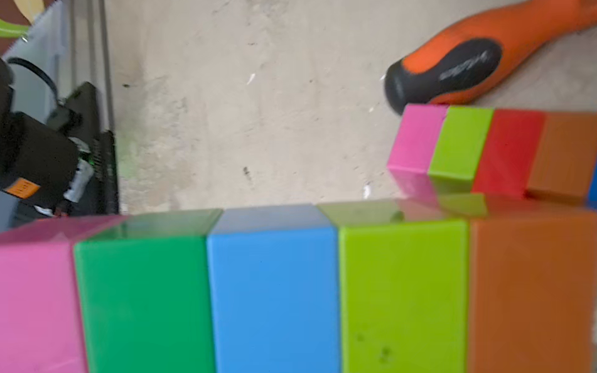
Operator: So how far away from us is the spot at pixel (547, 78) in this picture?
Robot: 21.7 cm
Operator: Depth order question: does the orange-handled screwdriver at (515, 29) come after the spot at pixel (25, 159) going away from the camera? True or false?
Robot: false
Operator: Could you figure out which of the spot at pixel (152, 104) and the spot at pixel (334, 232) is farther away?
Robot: the spot at pixel (152, 104)
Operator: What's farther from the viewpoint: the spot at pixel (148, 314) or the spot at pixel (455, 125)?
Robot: the spot at pixel (455, 125)
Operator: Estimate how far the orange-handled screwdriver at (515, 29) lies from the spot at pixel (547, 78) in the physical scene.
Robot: 3.0 cm
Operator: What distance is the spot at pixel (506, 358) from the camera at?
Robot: 6.6 cm
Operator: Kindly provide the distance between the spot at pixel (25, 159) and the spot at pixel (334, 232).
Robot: 33.5 cm
